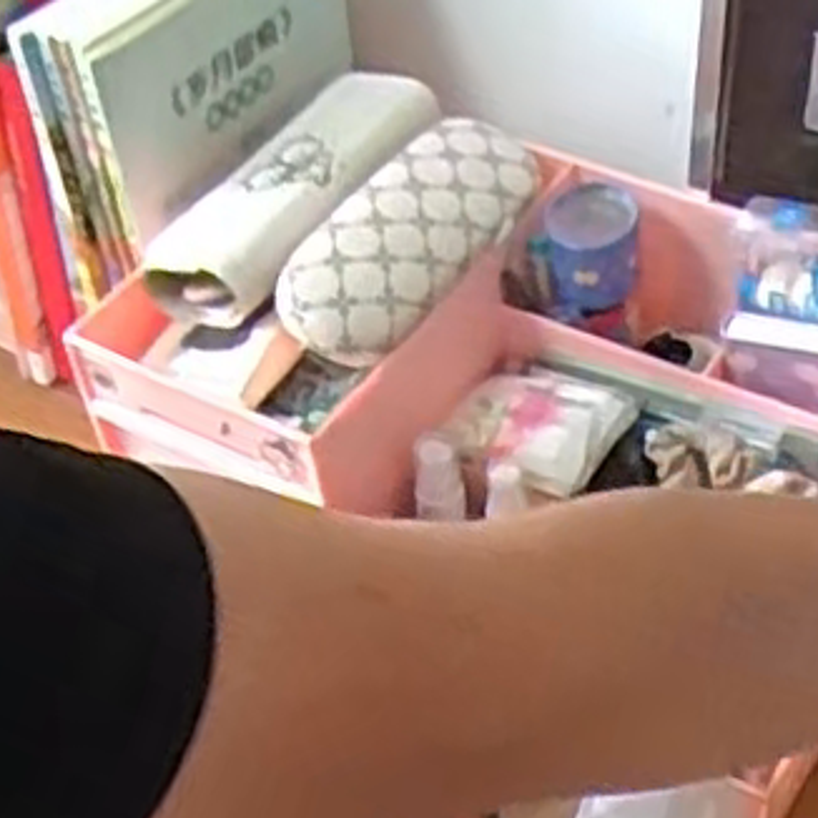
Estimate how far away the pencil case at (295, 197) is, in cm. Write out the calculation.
Opposite edges: (170, 313), (406, 76)
True span: about 16.0 cm
Span in the image = sqrt((406 - 170)^2 + (313 - 76)^2) = 334 px
Focal length: about 1510 px
Distance from the camera = focal length * true span / span in the image = 1510 * 16.0 / 334 = 72.3 cm
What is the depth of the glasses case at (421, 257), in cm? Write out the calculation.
Opposite edges: (300, 344), (511, 136)
True span: about 13.6 cm
Span in the image = sqrt((511 - 300)^2 + (344 - 136)^2) = 296 px
Distance from the camera = focal length * true span / span in the image = 1510 * 13.6 / 296 = 69.4 cm
